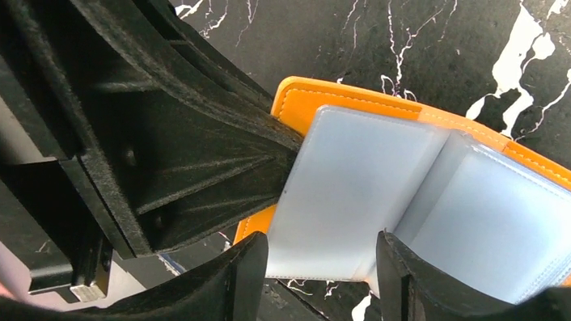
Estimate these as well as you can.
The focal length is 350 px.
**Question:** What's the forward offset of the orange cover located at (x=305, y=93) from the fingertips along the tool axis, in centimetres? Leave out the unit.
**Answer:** 2.1

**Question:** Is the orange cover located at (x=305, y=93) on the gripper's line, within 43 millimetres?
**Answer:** nope

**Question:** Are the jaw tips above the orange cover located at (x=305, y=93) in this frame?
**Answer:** nope

